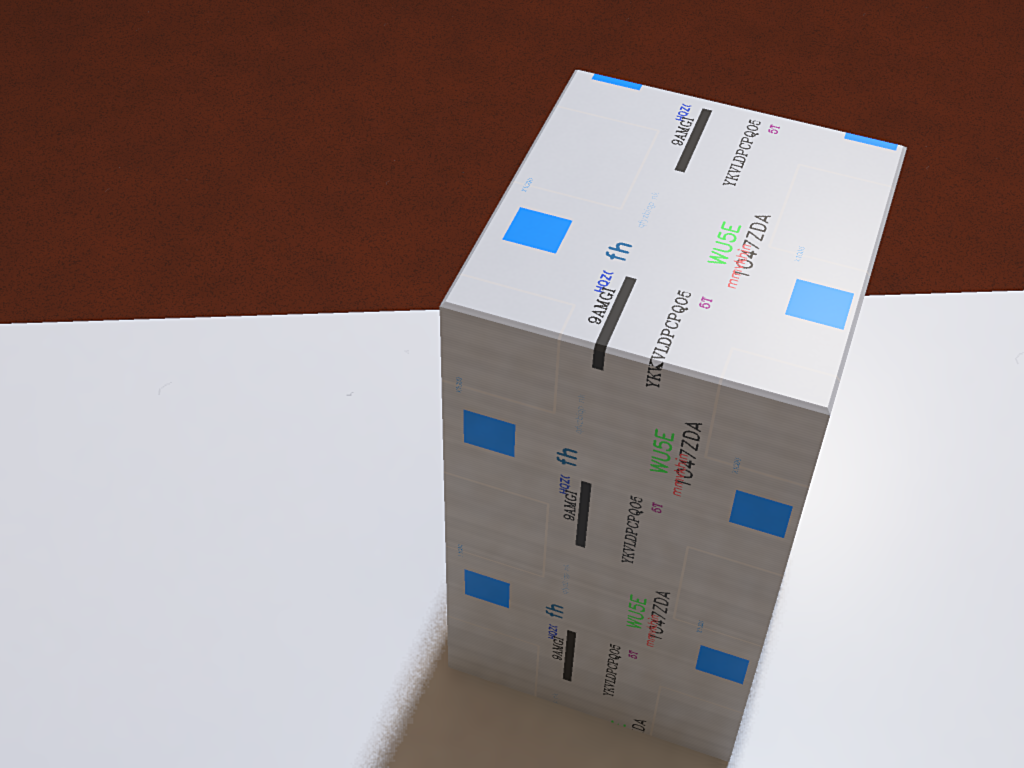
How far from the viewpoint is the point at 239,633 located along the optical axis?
336mm

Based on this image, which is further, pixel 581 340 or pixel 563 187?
pixel 563 187

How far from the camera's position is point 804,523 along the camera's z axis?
1.186ft

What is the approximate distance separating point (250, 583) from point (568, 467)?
11.9 centimetres

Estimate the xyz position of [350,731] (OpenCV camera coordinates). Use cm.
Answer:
(-3.7, 7.9, 32.0)

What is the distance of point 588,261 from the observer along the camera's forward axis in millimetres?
248

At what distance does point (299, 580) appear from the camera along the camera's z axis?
0.347m

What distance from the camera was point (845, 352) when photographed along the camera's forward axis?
0.772ft

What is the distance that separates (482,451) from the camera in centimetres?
26.6

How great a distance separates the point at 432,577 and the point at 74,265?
3.589 ft

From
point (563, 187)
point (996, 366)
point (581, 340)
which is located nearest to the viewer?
point (581, 340)

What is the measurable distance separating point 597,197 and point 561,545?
70 mm

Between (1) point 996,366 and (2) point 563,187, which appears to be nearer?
(2) point 563,187

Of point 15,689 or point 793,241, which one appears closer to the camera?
point 793,241

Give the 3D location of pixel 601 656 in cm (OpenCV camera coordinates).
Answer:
(1.9, 5.9, 30.3)

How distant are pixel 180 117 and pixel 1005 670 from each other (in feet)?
4.318

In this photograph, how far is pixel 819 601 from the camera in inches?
13.61

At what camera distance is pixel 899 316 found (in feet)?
1.354

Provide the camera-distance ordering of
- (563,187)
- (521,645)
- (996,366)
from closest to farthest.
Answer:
(563,187), (521,645), (996,366)

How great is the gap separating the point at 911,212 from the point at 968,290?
0.387ft

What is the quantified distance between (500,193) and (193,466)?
3.580 feet

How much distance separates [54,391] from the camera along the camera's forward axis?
38.6cm

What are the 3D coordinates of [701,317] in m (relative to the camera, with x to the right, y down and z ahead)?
(0.032, -0.011, 0.240)
